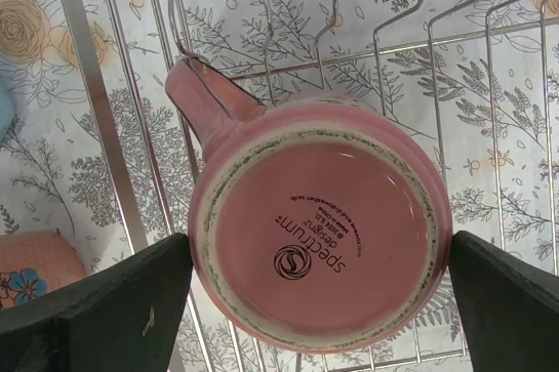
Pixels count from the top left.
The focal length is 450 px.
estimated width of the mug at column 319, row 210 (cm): 7.7
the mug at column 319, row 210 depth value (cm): 13.4
